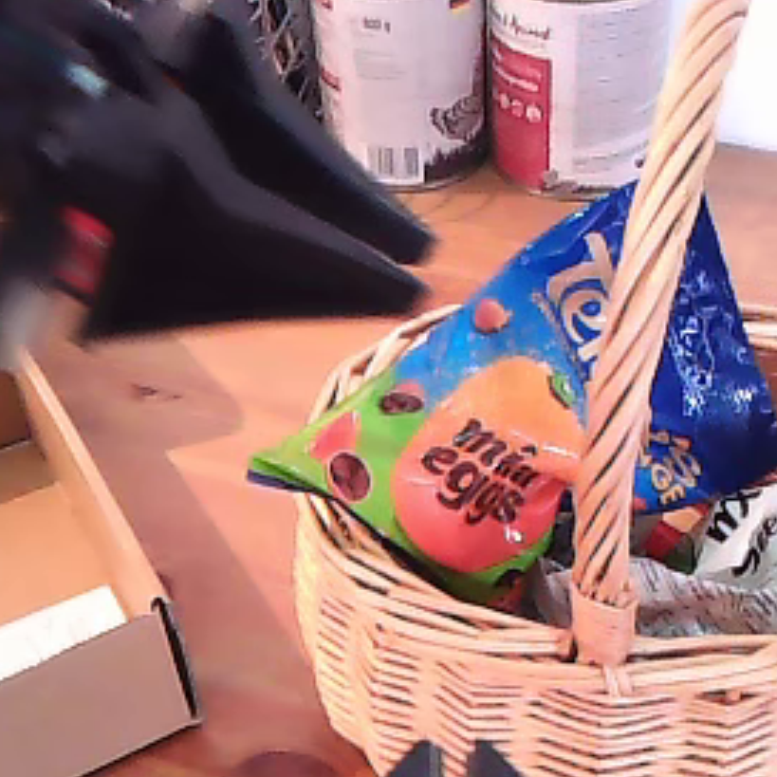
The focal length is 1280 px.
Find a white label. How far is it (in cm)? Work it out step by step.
Location: (397, 55)
Opposite edges: (325, 86), (481, 78)
Apparent size = √((481 − 325)² + (86 − 78)²) = 156 px
Physical size ≈ 8.8 cm
Depth = focal length × physical size ÷ apparent size = 1280 × 8.8 ÷ 156 = 72.2 cm
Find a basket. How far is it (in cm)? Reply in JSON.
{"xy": [701, 758], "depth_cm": 34.7}
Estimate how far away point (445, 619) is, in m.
0.351
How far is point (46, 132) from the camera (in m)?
0.276
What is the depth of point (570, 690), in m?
0.331
